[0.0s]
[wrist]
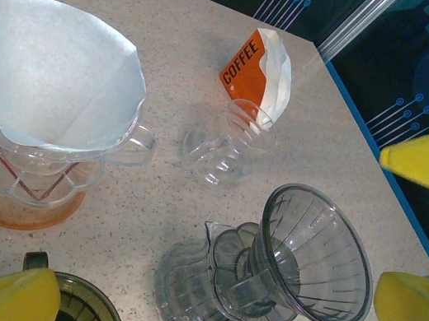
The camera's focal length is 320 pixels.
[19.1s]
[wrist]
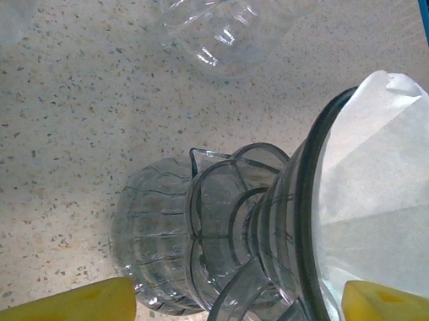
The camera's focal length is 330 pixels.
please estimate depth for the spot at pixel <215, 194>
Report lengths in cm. 16.1
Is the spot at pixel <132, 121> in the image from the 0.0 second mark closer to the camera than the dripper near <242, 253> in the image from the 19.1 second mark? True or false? false
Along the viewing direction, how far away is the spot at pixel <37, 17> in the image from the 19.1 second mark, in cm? 22.3
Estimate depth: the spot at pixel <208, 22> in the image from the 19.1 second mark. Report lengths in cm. 30.1
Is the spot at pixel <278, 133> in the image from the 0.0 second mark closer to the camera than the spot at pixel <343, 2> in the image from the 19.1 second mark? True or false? false
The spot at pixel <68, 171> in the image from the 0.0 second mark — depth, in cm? 24.1
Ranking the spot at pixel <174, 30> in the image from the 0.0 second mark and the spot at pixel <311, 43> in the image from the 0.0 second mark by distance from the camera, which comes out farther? spot at pixel <311, 43> in the image from the 0.0 second mark
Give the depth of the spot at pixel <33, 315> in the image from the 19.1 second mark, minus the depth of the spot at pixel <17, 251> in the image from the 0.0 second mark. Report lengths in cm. -20.3
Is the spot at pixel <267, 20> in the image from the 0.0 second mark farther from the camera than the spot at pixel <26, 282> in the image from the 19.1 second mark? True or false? true
